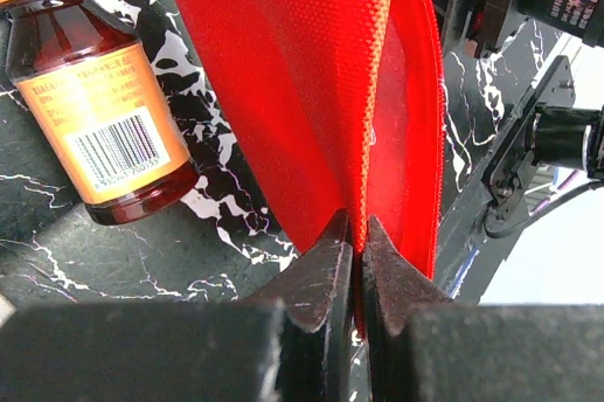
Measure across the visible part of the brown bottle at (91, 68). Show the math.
True span ≈ 4.2 cm
Opposite edges: (30, 105), (139, 41)
Span in pixels = √((139 - 30)² + (105 - 41)²) = 126 px
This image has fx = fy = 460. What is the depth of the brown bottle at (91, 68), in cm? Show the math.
Distance from the camera = focal length × true span / span in pixels = 460 × 4.2 / 126 = 15.3 cm
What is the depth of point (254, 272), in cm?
26.1
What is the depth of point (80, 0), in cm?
15.4
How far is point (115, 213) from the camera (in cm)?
16.9
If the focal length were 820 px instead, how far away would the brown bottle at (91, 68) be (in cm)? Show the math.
Distance from the camera = focal length × true span / span in pixels = 820 × 4.2 / 126 = 27.3 cm
